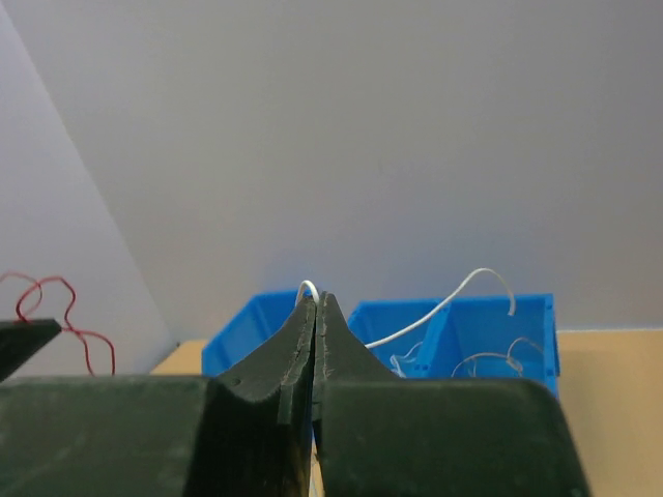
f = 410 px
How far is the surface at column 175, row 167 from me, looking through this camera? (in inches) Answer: 33.0
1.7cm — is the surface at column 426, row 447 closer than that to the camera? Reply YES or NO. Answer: NO
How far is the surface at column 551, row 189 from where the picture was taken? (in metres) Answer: 0.592
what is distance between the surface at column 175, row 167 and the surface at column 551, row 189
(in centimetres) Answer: 69.3
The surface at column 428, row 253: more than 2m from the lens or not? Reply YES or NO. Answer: NO
